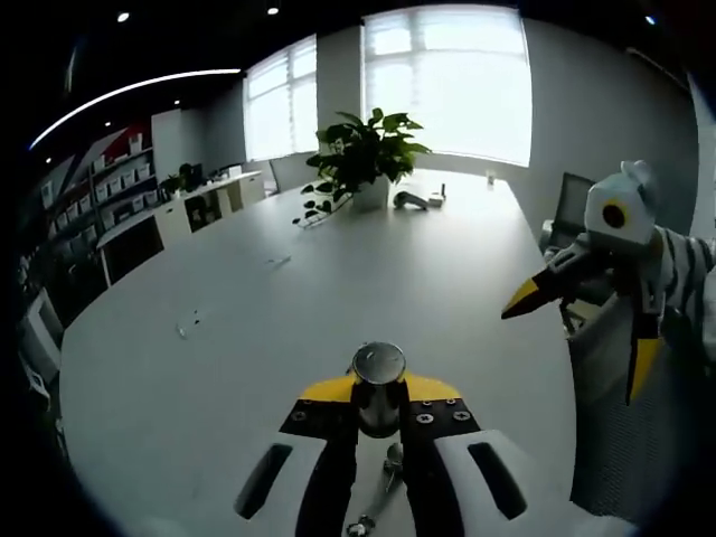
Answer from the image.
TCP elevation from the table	13 cm
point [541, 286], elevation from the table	12 cm
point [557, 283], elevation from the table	13 cm
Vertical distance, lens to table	24 cm
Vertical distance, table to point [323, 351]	0 cm
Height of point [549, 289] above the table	12 cm
